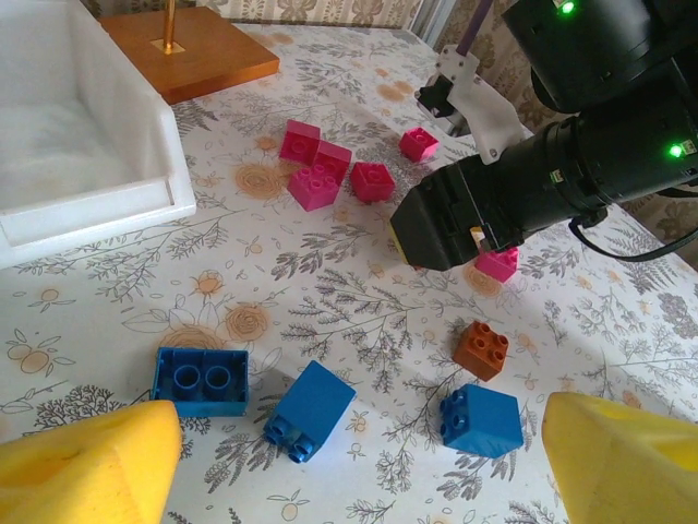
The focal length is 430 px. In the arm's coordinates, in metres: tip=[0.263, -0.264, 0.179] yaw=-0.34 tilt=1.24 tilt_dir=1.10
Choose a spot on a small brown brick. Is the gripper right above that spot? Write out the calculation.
Small brown brick: pixel (480, 349)
Where the gripper would land: below the image
Gap right in the image ≈ 0.144 m
Gap up in the image ≈ 0.127 m
Image right, in the arm's axes = (cos(yaw), sin(yaw)) = (cos(-0.34), sin(-0.34)) = (0.943, -0.333)
Image up, in the arm's axes = (-sin(yaw), cos(yaw)) = (0.333, 0.943)
Move = gap right × image right + gap up × image up = 0.144 × (0.943, -0.333) + 0.127 × (0.333, 0.943) = (0.178, 0.072) m
Target = tip + move = (0.263, -0.264) + (0.178, 0.072) = (0.441, -0.192) m
Length of the move = √(0.178² + 0.072²) = 0.192 m
Lined up (within 0.02 m)? 0.192 ≥ 0.02, so no
